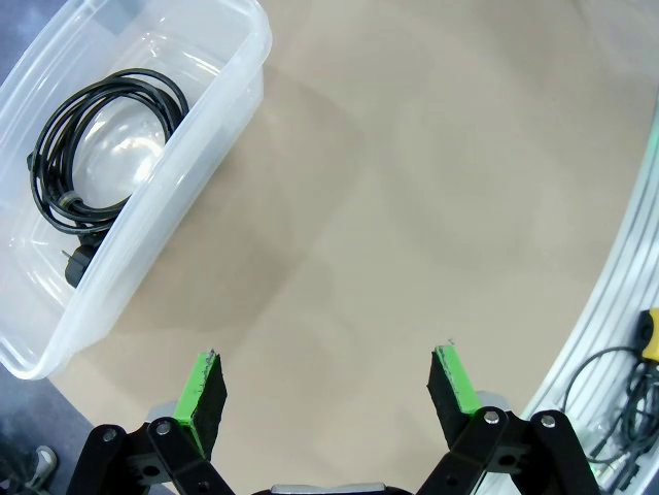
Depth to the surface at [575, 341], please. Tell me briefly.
46.0 cm, roughly.
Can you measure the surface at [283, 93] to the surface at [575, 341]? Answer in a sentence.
I'd say 51.3 cm.
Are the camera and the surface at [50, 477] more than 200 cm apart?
No.
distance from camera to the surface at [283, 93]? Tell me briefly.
Approximately 33.2 cm.
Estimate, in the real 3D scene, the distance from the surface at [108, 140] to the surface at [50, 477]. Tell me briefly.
Best guess: 174.5 cm.
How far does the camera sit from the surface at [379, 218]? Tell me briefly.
Maybe 32.3 cm.
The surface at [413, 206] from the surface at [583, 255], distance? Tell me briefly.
Somewhere around 19.1 cm.
